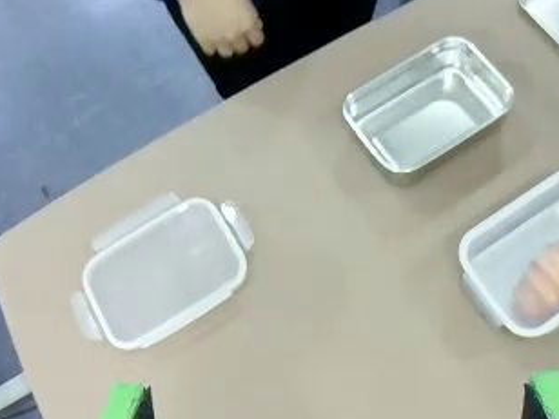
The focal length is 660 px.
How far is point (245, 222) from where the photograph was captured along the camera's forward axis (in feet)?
2.551

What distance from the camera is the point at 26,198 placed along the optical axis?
1.932 metres

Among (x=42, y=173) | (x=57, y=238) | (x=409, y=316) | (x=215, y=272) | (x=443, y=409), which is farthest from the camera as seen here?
(x=42, y=173)

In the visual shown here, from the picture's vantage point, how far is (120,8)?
7.108ft

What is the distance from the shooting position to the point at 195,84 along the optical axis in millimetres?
1979

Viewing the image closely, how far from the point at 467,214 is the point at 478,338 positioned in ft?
0.477

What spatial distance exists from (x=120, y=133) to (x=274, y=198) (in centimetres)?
128.2

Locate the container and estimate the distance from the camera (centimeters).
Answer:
(556,254), 65.9 centimeters

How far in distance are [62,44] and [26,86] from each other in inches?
7.51

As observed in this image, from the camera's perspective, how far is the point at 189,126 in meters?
0.845

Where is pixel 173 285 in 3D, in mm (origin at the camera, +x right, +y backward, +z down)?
(-124, -757, 88)

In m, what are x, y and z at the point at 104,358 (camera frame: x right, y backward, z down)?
(-0.206, -0.740, 0.172)

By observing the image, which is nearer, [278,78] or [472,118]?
[472,118]

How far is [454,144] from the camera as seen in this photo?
71.9 centimetres

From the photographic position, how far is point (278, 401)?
0.689 metres

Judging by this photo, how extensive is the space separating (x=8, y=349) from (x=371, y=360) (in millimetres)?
1409

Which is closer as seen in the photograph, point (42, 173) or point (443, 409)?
point (443, 409)

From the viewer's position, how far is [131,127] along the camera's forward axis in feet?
6.419
